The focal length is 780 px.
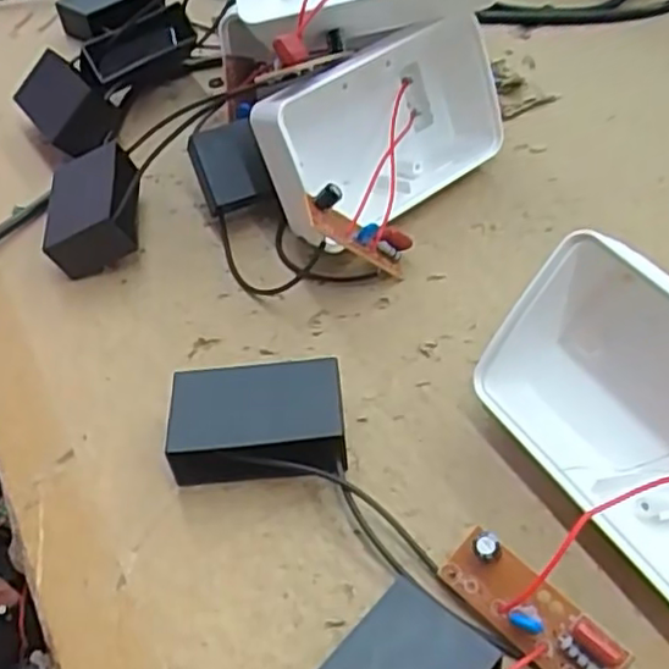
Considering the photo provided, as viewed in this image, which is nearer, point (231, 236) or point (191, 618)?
point (191, 618)

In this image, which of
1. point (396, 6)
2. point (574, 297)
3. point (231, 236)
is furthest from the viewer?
point (231, 236)

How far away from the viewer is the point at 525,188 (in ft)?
0.98

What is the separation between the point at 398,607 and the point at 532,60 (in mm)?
270

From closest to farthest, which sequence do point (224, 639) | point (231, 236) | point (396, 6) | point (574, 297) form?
point (224, 639) → point (574, 297) → point (396, 6) → point (231, 236)

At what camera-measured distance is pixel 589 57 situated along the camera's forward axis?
0.35m

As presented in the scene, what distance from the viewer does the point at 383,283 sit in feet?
0.88

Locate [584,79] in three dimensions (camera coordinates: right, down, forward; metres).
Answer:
(0.108, -0.110, 0.341)

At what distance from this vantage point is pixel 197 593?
20.1 centimetres

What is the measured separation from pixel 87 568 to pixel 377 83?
7.45 inches

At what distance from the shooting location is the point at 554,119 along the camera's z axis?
32.7cm

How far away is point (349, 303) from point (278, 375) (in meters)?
0.05

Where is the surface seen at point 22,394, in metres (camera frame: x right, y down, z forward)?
(-0.101, 0.020, 0.252)

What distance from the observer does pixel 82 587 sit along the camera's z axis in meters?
0.21

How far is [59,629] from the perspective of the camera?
20.0cm

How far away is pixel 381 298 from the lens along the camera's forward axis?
0.27m

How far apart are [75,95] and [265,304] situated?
0.428 ft

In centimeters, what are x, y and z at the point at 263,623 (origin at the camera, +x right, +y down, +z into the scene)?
(-1.8, 7.2, 19.6)

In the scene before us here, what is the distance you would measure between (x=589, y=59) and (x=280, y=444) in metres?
0.25

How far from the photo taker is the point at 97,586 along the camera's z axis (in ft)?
0.67

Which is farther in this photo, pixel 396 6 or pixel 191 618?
pixel 396 6

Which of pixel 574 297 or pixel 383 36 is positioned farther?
pixel 383 36
